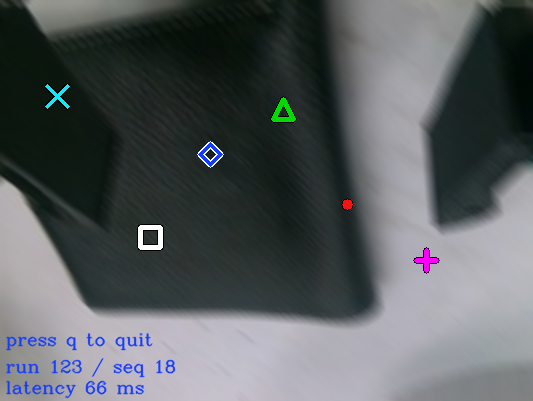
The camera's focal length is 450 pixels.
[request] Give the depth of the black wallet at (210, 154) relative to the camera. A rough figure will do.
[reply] 12 cm
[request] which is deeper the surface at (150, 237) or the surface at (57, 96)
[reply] the surface at (150, 237)
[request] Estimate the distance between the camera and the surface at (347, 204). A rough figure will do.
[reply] 12 cm
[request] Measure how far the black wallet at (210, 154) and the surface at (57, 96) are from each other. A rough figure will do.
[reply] 4 cm
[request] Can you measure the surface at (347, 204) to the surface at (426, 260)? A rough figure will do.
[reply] 4 cm
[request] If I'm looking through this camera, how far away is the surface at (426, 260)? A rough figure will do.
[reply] 14 cm
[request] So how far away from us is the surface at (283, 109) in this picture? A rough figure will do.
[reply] 11 cm
